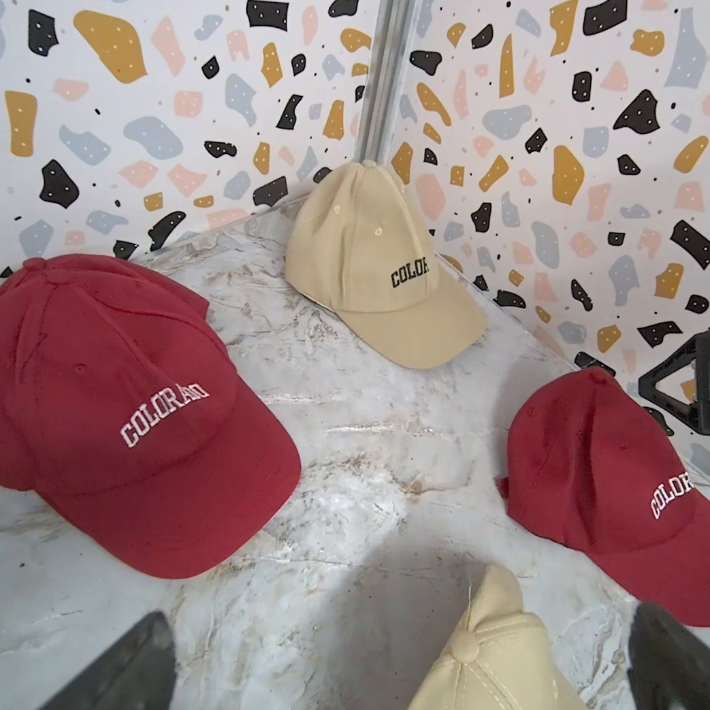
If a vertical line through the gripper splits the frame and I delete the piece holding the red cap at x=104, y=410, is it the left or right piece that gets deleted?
left

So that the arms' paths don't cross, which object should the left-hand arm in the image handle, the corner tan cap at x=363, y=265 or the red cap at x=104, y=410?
the red cap

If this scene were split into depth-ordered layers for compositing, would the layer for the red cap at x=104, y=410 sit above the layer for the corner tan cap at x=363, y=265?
yes

